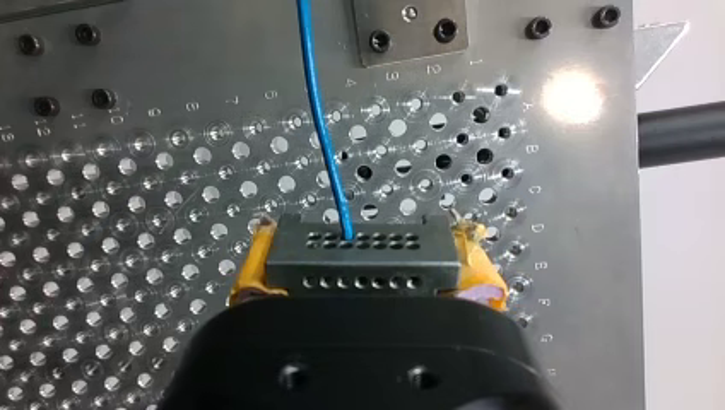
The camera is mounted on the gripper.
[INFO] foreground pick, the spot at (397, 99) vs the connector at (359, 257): connector at (359, 257)
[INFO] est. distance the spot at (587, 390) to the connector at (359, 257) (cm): 21.5
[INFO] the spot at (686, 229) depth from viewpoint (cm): 30.0
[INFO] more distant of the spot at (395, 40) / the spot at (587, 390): spot at (587, 390)
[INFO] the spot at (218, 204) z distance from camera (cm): 26.7
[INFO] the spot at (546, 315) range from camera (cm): 26.8
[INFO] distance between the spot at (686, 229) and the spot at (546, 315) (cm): 10.8
